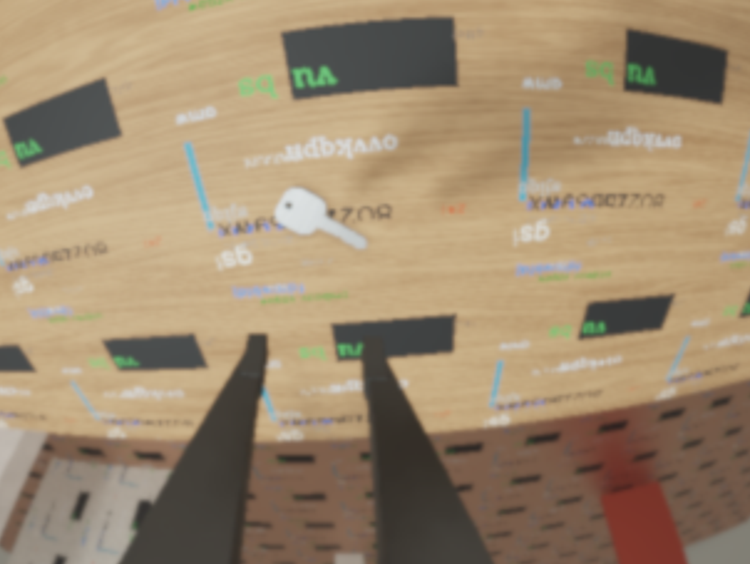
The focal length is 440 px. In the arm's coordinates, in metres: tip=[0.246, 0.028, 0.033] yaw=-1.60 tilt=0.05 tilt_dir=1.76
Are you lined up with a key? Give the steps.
Key: at (314, 217)
Where the gripper would land: (325, 232)
Offset right in the picture ≈ -0.006 m
Offset up in the picture ≈ 0.009 m
Picture right, in the arm's axes = (cos(yaw), sin(yaw)) = (cos(-1.60), sin(-1.60)) = (-0.029, -1.000)
Picture up, in the arm's axes = (-sin(yaw), cos(yaw)) = (1.000, -0.029)
Move = offset right × picture right + offset up × picture up = -0.006 × (-0.029, -1.000) + 0.009 × (1.000, -0.029) = (0.009, 0.006) m
Goal = tip + move = (0.246, 0.028) + (0.009, 0.006) = (0.255, 0.034) m
Length of the move = √(0.009² + 0.006²) = 0.011 m
Lined up (within 0.02 m)? 0.011 < 0.02, so yes
